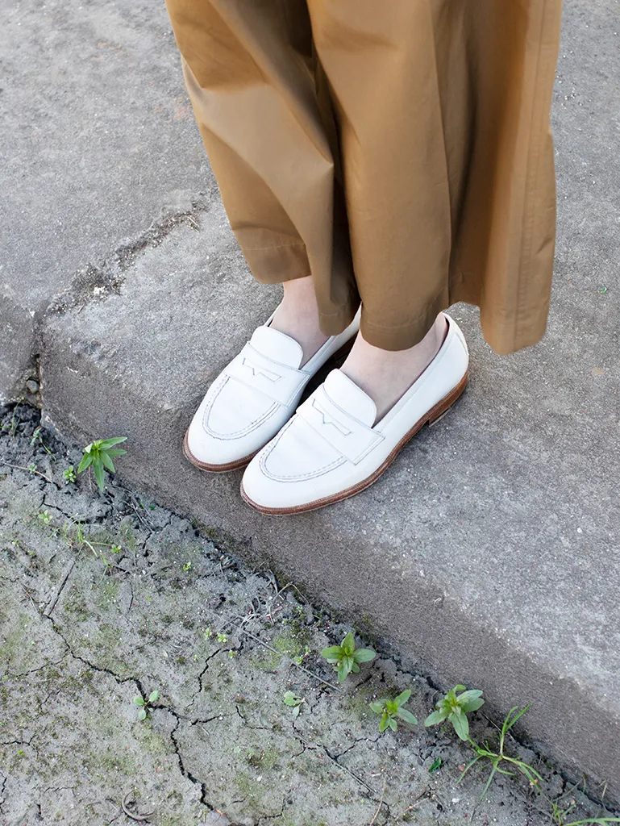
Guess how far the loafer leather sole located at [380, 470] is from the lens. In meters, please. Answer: From the viewpoint of this photo, the loafer leather sole located at [380, 470] is 1.114 m away.
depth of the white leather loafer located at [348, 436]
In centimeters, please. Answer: Along the camera's viewing axis, the white leather loafer located at [348, 436] is 109.8 cm out.
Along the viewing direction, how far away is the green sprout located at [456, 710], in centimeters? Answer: Seen from the camera, the green sprout located at [456, 710] lies at a depth of 104.8 cm.
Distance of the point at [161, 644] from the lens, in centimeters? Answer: The point at [161, 644] has a depth from the camera of 114.4 cm.
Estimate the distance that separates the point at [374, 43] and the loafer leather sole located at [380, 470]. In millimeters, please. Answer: The straight-line distance between the point at [374, 43] and the loafer leather sole located at [380, 470] is 394 mm.
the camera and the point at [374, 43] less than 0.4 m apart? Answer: No.
